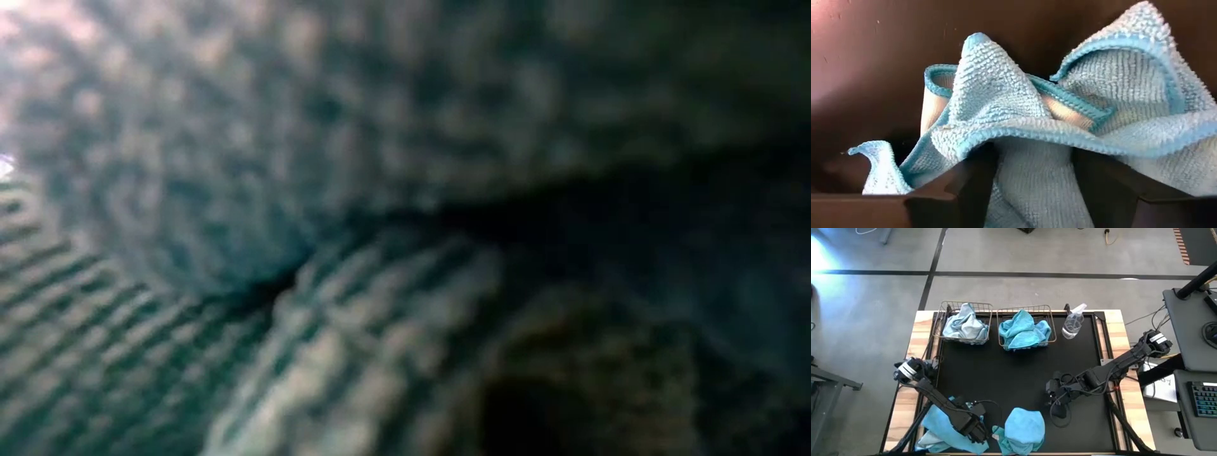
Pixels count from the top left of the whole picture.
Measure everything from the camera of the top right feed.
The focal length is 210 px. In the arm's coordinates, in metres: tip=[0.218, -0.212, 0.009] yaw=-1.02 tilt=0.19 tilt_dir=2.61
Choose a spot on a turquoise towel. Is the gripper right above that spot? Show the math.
Turquoise towel: pixel (1033, 191)
Going straight down, the gripper lands at: (1034, 152)
Error right in the picture ~ 0.000 m
Error up in the picture ~ -0.013 m
Picture right, in the arm's axes = (cos(yaw), sin(yaw)) = (cos(-1.02), sin(-1.02)) = (0.523, -0.852)
Picture up, in the arm's axes = (-sin(yaw), cos(yaw)) = (0.852, 0.523)
Move = error right * picture right + error up * picture up = 0.000 * (0.523, -0.852) + (-0.013) * (0.852, 0.523) = (-0.011, -0.007) m
Target = tip + move = (0.218, -0.212) + (-0.011, -0.007) = (0.207, -0.219) m
Distance to move = sqrt((-0.011)**2 + (-0.007)**2) = 0.013 m
Lined up (within 0.02 m)? 0.013 < 0.02, so yes
